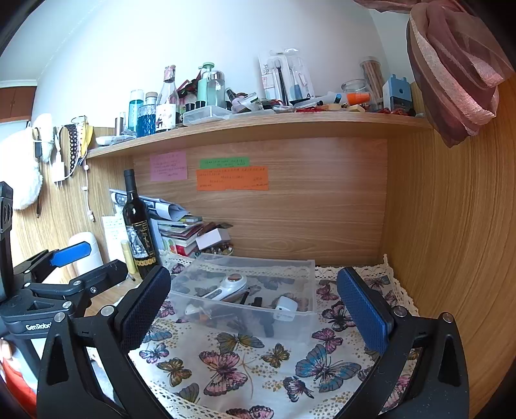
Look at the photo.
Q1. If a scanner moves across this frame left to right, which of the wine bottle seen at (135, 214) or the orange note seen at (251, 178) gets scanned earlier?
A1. the wine bottle

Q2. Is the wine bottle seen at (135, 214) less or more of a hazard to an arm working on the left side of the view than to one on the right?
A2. more

